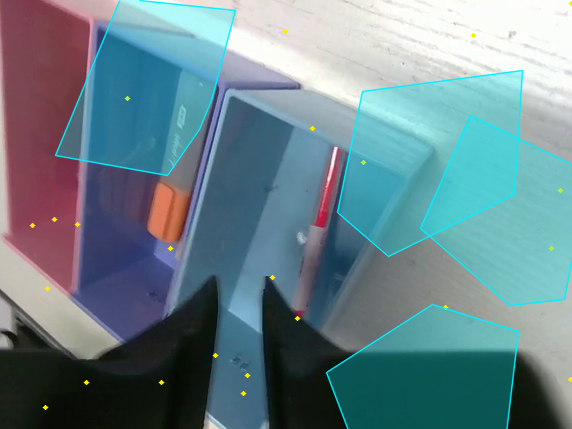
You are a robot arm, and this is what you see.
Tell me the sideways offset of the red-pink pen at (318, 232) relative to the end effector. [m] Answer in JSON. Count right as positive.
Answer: {"right_m": 0.039}
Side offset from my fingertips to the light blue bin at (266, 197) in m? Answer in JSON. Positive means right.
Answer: {"right_m": 0.012}
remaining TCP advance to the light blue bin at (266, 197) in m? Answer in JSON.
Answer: {"result_m": 0.084}
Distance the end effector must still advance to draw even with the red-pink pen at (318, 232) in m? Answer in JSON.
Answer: {"result_m": 0.055}
